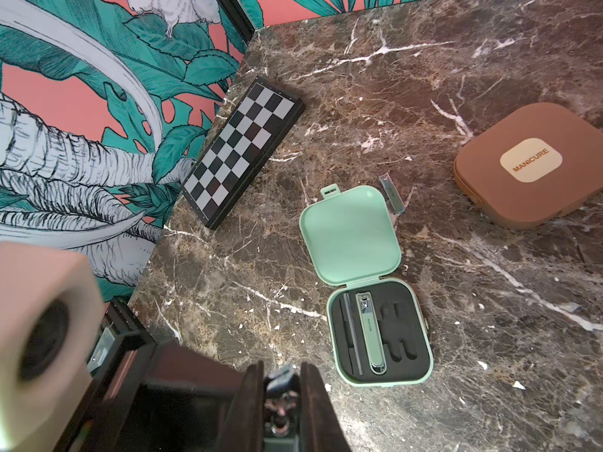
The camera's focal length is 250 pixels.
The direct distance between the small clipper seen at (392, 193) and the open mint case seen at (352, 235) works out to 8.9 cm.
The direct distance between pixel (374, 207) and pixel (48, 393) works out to 29.3 cm.
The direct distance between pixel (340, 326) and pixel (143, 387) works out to 26.5 cm.
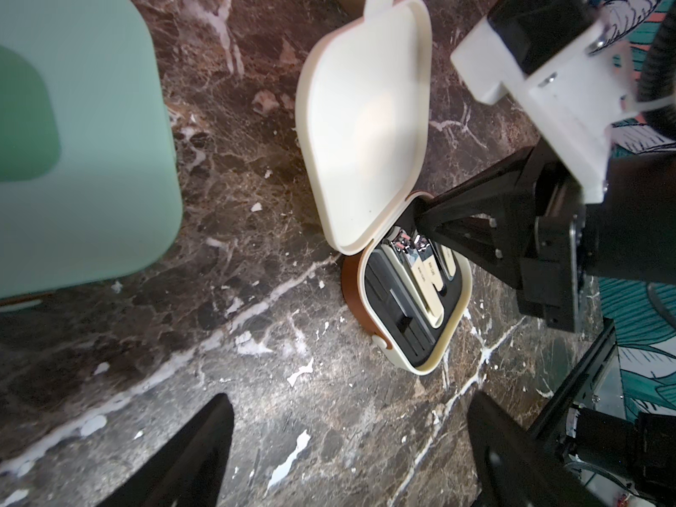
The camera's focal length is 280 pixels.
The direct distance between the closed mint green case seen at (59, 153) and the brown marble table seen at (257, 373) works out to 12.1 cm.
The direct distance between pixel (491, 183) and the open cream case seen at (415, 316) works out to 9.9 cm.
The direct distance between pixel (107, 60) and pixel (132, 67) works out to 0.7 cm.
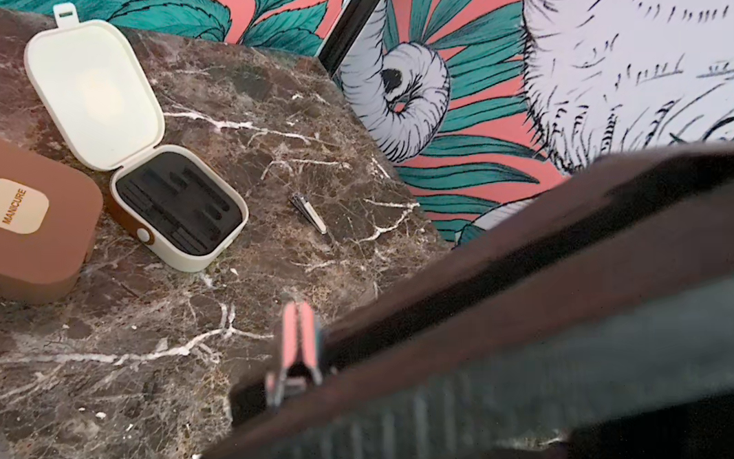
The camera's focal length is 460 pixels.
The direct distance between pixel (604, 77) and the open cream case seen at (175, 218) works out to 53.0 cm.
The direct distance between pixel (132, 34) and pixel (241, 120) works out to 15.2 cm.
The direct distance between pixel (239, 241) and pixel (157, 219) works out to 8.4 cm.
